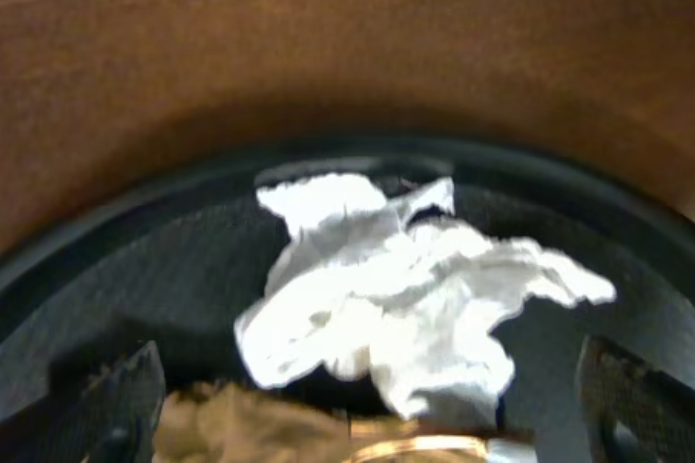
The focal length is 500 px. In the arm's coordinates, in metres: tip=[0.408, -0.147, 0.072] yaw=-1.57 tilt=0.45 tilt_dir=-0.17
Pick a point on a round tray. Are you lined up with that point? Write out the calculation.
Round tray: at (146, 272)
Where the gripper would land: (354, 290)
Error right in the picture: about -0.069 m
Error up in the picture: about 0.003 m
Picture right, in the arm's axes = (cos(yaw), sin(yaw)) = (cos(-1.57), sin(-1.57)) = (0.001, -1.000)
Picture up, in the arm's axes = (-sin(yaw), cos(yaw)) = (1.000, 0.001)
Move = error right * picture right + error up * picture up = -0.069 * (0.001, -1.000) + 0.003 * (1.000, 0.001) = (0.003, 0.069) m
Target = tip + move = (0.408, -0.147) + (0.003, 0.069) = (0.411, -0.078) m
Distance to move = sqrt(0.003^2 + 0.069^2) = 0.069 m
Lined up (within 0.02 m)? 0.069 >= 0.02, so no
